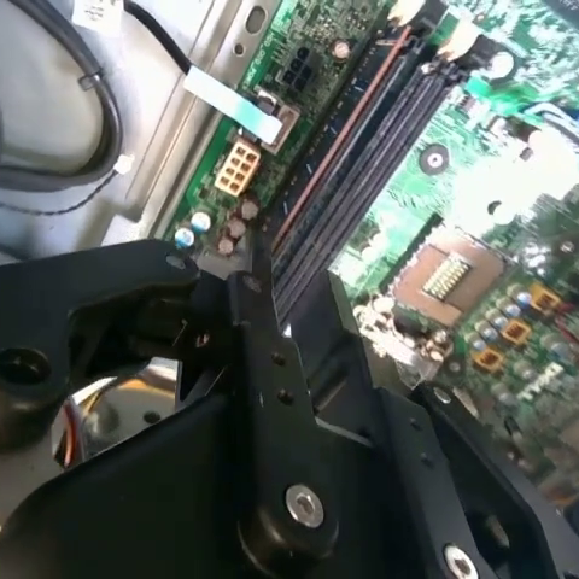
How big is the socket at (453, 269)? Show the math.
Real size ≈ 3.9 cm
Endpoints: (421, 312), (474, 242)
Size in the image = √((474 − 421)² + (312 − 242)²) = 88 px
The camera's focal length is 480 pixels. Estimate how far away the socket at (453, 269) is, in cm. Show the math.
Depth = focal length × real size ÷ size in the image = 480 × 3.9 ÷ 88 = 21.3 cm
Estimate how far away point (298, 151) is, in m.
0.18
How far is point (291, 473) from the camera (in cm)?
6.6
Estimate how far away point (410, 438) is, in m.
0.09
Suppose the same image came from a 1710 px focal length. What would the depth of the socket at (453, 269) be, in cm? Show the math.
Depth = focal length × real size ÷ size in the image = 1710 × 3.9 ÷ 88 = 75.8 cm
